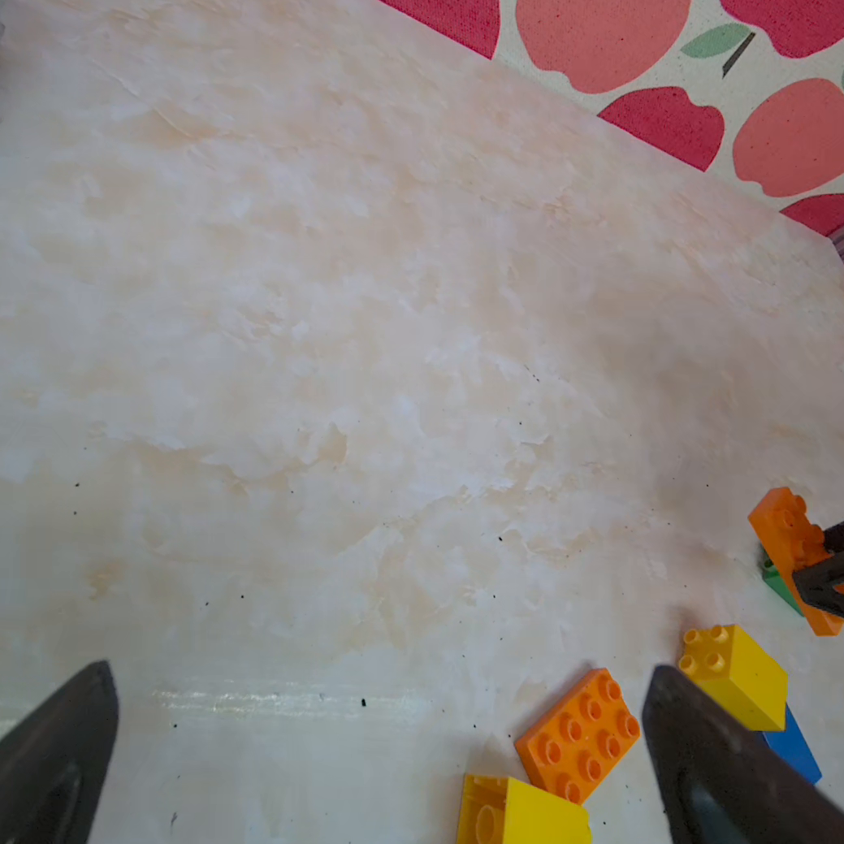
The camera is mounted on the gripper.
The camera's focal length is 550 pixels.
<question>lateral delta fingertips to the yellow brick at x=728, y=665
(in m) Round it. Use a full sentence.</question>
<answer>Measured left/right from the fingertips, the yellow brick at x=728, y=665 sits 0.18 metres to the right.</answer>
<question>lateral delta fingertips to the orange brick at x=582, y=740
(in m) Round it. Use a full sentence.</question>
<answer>Measured left/right from the fingertips, the orange brick at x=582, y=740 sits 0.09 metres to the right.</answer>
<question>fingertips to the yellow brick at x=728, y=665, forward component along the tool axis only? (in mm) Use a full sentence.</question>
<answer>The yellow brick at x=728, y=665 lies ahead of the gripper tips, along the gripper axis, by 128 millimetres.</answer>
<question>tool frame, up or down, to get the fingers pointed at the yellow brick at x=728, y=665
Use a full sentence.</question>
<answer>In the gripper's own frame, pointing straight at the yellow brick at x=728, y=665 requires the gripper to move down.</answer>
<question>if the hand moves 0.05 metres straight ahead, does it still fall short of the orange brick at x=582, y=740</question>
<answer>yes</answer>
